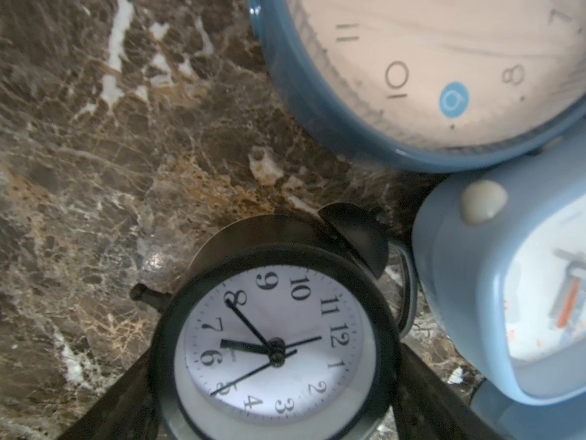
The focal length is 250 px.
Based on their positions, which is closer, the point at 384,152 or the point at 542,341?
the point at 384,152

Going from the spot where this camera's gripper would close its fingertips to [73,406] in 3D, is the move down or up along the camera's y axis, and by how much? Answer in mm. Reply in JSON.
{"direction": "down", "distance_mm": 37}

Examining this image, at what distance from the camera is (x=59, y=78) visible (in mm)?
90

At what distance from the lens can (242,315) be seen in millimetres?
88

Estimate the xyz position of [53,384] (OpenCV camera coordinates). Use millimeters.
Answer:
(-117, 75, 112)

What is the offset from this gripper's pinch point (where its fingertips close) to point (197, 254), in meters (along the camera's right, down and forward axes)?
(-0.034, -0.036, 0.008)

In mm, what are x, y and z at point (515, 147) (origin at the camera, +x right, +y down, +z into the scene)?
(69, -21, 82)

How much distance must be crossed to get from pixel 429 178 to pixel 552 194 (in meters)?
0.047

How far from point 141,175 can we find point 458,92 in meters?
0.122

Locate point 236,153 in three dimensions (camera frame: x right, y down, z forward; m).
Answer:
(-0.025, -0.027, 0.105)

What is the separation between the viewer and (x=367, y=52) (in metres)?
0.078

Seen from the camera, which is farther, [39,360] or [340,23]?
[39,360]

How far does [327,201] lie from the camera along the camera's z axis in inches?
4.54

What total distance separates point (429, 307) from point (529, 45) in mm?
106

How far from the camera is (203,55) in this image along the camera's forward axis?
96mm

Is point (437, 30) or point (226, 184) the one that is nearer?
point (437, 30)

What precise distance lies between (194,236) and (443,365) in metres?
0.148

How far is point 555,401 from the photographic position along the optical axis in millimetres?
104

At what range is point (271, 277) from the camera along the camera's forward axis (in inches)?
3.37

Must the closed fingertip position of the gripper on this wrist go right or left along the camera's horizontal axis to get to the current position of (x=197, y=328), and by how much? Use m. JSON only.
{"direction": "left", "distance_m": 0.027}

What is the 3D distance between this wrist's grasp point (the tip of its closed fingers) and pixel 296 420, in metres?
0.026

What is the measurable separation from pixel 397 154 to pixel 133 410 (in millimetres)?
107

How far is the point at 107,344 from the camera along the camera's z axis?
0.367 feet

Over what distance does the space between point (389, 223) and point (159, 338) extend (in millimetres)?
105

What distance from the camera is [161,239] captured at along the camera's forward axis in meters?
0.107
